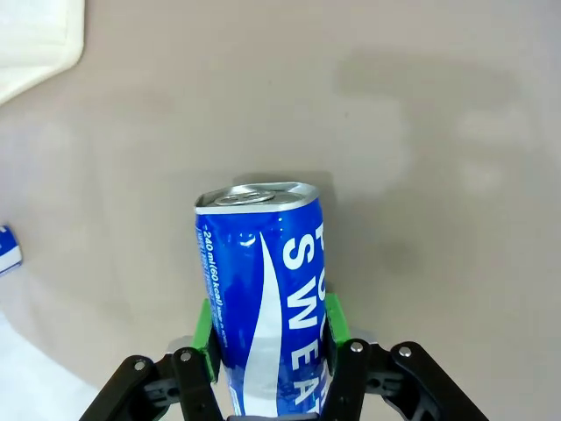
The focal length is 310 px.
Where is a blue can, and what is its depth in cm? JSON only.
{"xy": [259, 231], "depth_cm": 10.6}
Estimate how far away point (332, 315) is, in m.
0.132
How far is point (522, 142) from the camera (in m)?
0.105
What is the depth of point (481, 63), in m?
0.102
